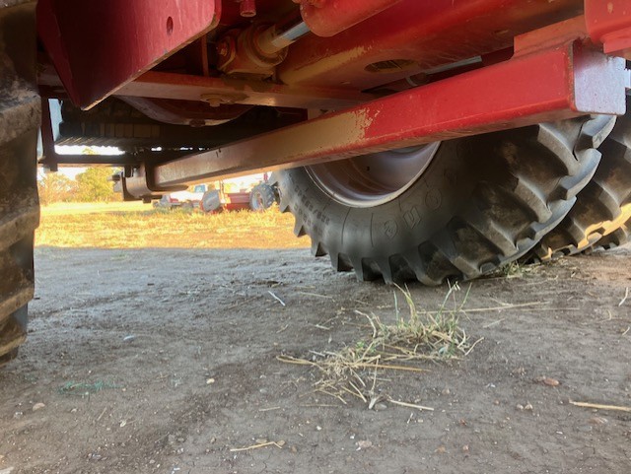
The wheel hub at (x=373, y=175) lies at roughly 450.6 centimetres from the camera.
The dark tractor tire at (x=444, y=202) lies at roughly 372.4 centimetres from the camera.
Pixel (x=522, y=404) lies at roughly 284.7 centimetres from the camera.
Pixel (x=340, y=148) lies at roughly 295.8 centimetres from the camera.
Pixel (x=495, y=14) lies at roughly 255.8 centimetres from the camera.
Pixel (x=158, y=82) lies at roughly 287.4 centimetres from the camera.
